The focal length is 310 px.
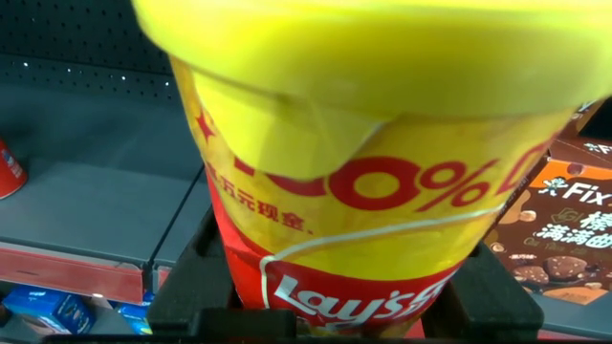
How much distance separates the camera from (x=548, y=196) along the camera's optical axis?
0.220 metres

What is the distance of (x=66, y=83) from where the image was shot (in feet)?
1.602

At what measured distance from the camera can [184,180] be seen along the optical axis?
0.377 meters

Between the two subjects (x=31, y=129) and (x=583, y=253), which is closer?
(x=583, y=253)

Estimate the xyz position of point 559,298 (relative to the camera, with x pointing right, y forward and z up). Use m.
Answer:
(0.243, 0.302, -0.126)

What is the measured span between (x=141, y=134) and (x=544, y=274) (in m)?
0.493

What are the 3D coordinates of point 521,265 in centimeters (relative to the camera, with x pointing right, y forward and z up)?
(19.1, 27.9, -8.6)

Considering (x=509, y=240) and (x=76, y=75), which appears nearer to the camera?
(x=509, y=240)

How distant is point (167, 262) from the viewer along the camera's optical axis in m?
0.300

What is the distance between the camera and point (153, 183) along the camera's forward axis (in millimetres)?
371

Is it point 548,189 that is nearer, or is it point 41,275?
point 548,189

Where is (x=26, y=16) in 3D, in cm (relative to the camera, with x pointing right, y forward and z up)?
(-39.9, 43.6, 21.5)

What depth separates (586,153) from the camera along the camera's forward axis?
20.7cm

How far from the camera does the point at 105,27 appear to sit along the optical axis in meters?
0.425

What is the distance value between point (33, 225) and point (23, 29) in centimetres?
31.7

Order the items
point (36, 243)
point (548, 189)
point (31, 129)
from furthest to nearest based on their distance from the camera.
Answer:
1. point (31, 129)
2. point (36, 243)
3. point (548, 189)

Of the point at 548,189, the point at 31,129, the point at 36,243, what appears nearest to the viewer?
the point at 548,189

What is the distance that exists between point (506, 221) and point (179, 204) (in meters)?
0.320

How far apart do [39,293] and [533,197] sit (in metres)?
0.740

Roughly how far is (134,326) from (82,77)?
1.457 feet

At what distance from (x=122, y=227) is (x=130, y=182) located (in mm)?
66

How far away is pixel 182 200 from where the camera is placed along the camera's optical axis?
35.5 centimetres

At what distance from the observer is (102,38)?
1.434 ft
